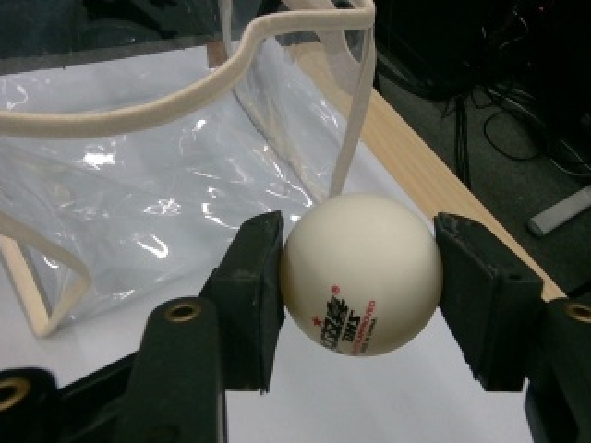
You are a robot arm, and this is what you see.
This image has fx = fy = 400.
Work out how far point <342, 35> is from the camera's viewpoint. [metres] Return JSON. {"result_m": 0.240}
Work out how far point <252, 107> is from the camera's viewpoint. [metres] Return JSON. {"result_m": 0.436}
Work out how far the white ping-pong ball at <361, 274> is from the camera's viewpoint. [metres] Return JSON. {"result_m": 0.069}
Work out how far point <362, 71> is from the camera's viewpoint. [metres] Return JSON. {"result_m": 0.230}
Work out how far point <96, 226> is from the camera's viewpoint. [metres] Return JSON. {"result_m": 0.333}
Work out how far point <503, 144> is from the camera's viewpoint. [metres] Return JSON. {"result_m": 1.491}
